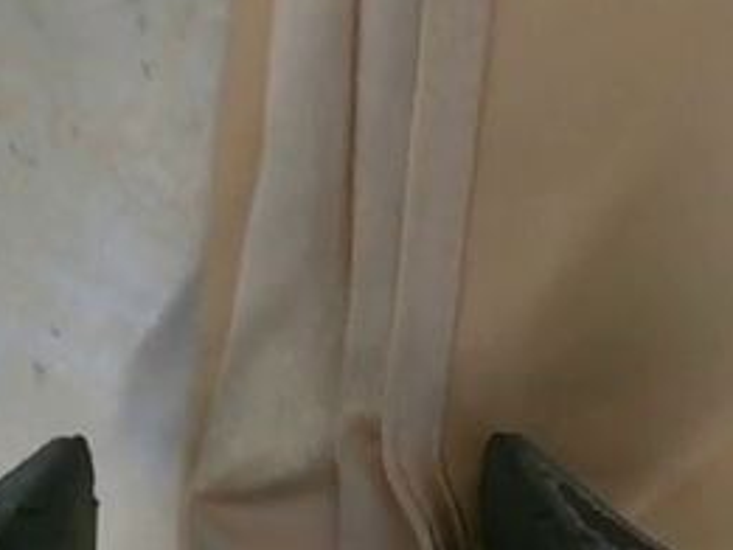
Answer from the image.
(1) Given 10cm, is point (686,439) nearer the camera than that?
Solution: no
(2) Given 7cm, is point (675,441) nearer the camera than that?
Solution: no
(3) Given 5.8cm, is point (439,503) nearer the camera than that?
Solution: no
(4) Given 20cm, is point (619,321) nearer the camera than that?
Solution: yes
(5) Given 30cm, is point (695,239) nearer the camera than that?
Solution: yes
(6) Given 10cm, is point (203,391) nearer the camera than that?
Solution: no
